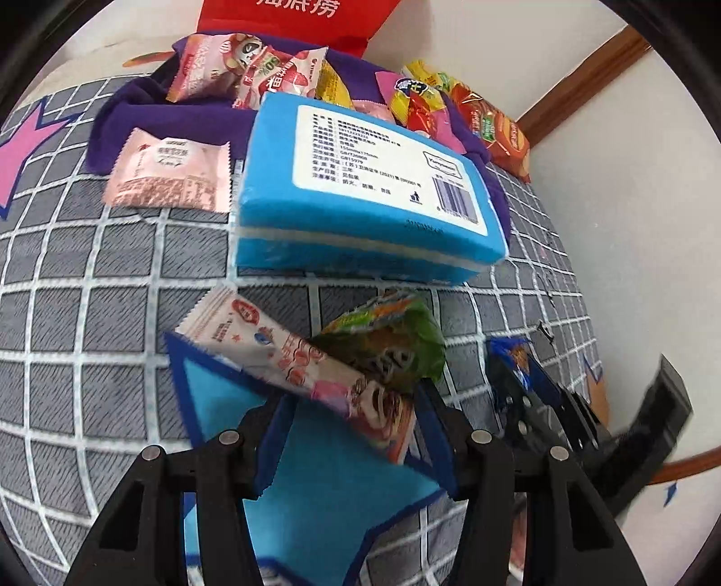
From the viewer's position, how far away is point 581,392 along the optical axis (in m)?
0.259

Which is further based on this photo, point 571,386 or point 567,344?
point 567,344

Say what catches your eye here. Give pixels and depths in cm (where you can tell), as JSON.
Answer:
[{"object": "green bag", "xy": [396, 343], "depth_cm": 12.6}, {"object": "grid-patterned cloth", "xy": [112, 325]}, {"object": "white-and-pink wafer pack", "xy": [311, 365]}, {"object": "blue tissue pack", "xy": [360, 189], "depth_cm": 10.9}, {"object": "pink packet", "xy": [169, 176], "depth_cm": 11.2}, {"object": "light-blue star", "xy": [315, 487], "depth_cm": 11.0}]

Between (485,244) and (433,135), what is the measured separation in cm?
14.9

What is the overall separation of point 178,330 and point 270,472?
0.078 m

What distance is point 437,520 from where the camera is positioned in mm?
129

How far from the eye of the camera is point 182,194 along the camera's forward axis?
0.398 feet

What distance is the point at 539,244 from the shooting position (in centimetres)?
31.9

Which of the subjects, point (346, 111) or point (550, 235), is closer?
point (346, 111)

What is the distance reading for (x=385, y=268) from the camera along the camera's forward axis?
154 millimetres

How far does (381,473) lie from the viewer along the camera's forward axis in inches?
4.93

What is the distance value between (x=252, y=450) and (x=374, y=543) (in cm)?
9.8

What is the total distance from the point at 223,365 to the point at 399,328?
0.275 ft

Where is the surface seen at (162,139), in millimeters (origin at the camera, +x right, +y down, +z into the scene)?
(-116, -105, 111)

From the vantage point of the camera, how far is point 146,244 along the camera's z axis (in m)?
0.112

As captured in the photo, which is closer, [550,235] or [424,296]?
[424,296]

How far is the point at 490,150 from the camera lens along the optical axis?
1.048 feet

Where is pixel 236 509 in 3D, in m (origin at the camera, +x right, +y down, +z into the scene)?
(-0.028, 0.045, 0.048)
